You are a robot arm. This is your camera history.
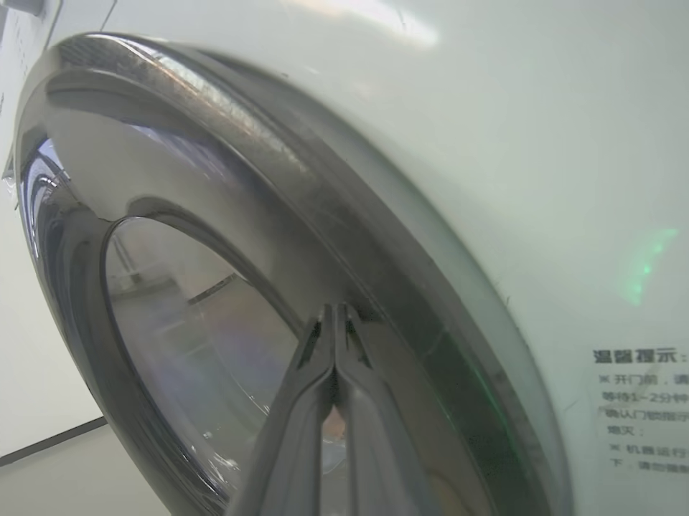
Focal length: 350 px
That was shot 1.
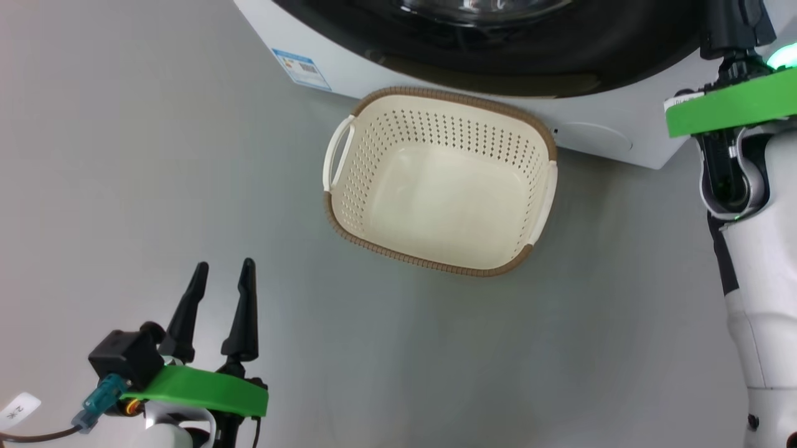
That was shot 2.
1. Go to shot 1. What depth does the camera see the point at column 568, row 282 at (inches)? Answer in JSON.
{"result_in": 3.6}
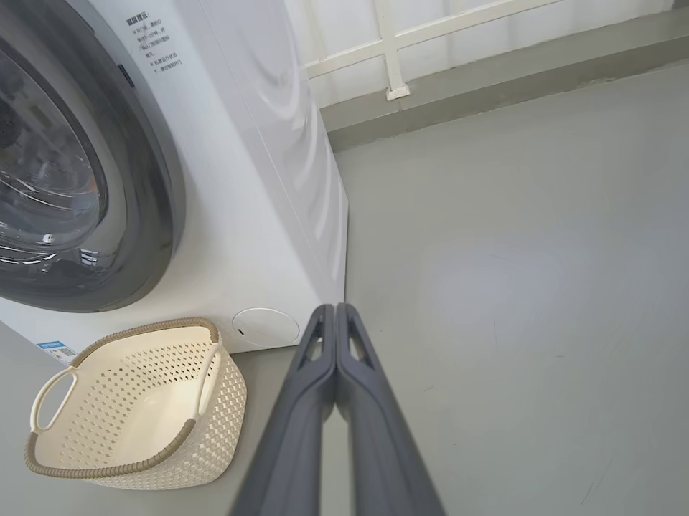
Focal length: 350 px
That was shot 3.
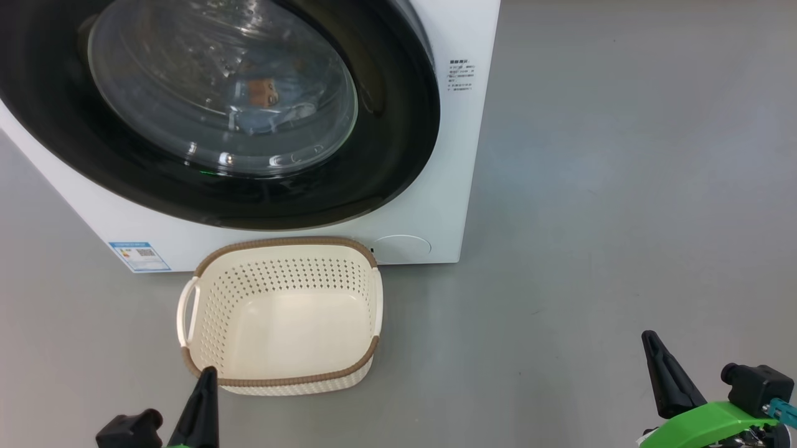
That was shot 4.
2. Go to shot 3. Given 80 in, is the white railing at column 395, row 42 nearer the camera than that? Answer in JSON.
{"result": true}
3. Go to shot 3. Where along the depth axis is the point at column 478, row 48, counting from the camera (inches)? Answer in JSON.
{"result_in": 42.9}
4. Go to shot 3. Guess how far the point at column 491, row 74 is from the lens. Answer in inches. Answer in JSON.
{"result_in": 41.0}
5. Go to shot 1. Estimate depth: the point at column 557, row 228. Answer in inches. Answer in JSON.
{"result_in": 3.5}
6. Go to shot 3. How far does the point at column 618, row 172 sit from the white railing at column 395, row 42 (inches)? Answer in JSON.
{"result_in": 26.0}
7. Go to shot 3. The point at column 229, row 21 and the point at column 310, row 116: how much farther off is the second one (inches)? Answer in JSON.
{"result_in": 10.6}
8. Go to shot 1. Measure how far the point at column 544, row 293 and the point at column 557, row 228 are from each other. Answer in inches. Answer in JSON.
{"result_in": 0.7}
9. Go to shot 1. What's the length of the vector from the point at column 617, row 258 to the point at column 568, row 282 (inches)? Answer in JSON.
{"result_in": 0.5}
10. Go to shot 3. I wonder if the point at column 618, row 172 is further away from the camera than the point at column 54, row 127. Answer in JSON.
{"result": true}
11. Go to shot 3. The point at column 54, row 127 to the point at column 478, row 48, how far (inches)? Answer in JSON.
{"result_in": 45.4}
